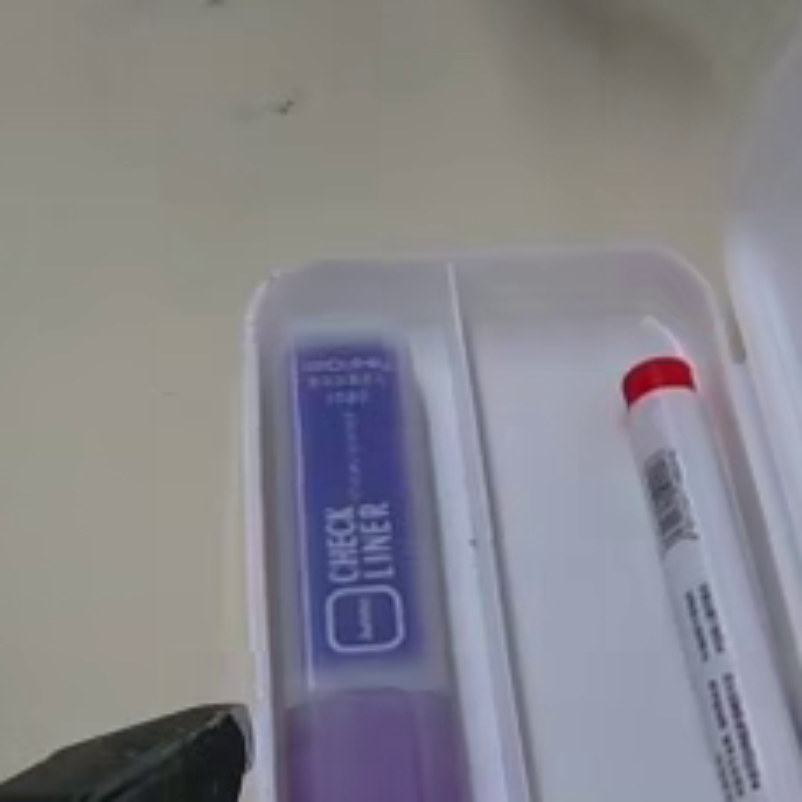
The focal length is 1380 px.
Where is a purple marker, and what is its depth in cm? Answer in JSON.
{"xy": [376, 754], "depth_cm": 20.2}
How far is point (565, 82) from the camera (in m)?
0.316
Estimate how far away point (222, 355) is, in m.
0.268
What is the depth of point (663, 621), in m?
0.243
